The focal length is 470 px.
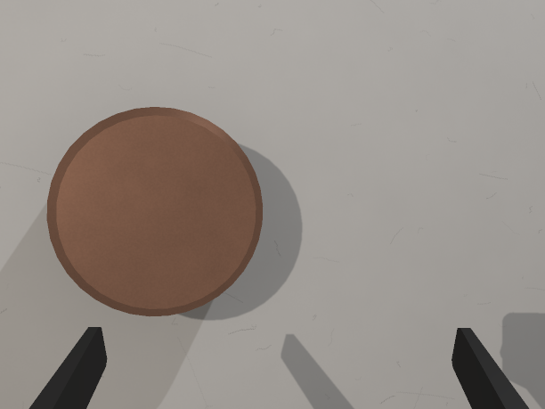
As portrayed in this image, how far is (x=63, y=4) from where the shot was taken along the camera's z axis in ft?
0.687

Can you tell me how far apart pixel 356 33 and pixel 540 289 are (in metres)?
0.185

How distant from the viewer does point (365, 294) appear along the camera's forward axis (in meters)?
0.252

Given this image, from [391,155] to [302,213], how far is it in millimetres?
58

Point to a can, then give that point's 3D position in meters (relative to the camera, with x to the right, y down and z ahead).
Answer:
(154, 211), at (-0.047, 0.003, 0.188)

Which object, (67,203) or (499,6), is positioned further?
(499,6)

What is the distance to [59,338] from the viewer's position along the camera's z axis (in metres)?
0.213

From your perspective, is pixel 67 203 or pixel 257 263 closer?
pixel 67 203

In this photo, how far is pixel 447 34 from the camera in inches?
10.19

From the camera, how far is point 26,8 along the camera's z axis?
0.206 m

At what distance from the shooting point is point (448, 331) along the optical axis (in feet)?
0.871

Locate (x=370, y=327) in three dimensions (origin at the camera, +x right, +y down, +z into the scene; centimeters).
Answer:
(5.2, 6.6, 25.3)

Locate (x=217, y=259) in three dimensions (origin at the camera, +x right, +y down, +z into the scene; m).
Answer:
(-0.022, 0.023, 0.195)

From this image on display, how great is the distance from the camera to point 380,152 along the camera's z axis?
0.823ft

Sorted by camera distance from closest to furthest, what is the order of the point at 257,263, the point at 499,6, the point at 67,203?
the point at 67,203 → the point at 257,263 → the point at 499,6

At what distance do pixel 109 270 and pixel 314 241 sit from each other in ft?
0.340

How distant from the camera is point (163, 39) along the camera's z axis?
0.724 ft

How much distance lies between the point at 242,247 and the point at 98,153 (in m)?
0.068
